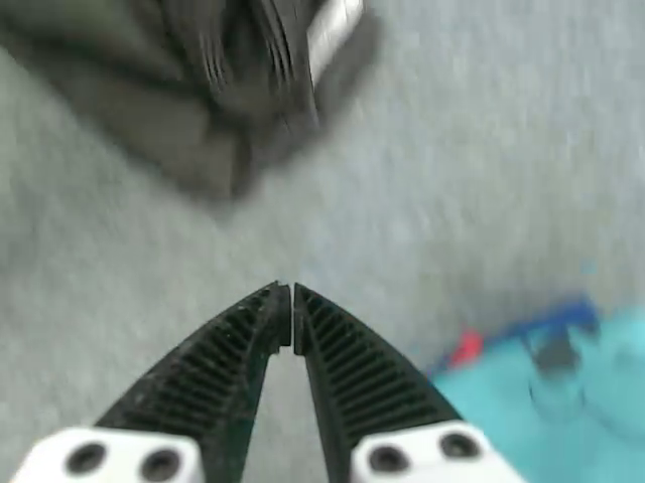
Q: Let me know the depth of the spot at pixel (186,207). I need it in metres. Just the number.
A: 0.239
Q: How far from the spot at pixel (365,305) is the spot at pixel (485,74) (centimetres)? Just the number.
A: 14.2
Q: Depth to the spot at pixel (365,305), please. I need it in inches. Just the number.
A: 10.3
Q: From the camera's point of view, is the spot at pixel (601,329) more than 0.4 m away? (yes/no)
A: no
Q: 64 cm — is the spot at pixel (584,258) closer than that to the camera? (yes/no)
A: yes
